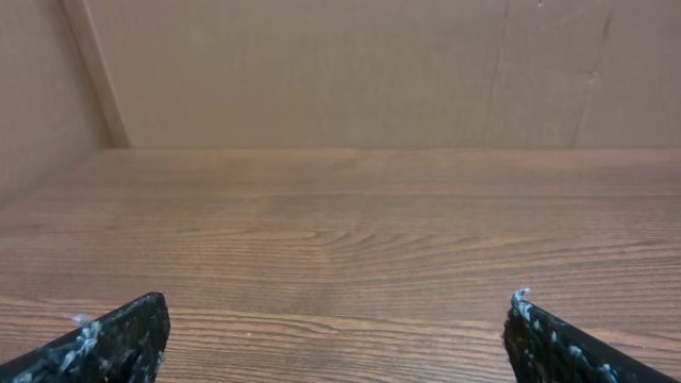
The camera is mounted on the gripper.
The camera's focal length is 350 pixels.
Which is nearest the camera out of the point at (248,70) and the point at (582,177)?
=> The point at (582,177).
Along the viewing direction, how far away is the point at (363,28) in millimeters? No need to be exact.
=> Approx. 535 mm.
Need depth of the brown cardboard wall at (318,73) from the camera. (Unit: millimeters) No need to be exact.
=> Approx. 577 mm.
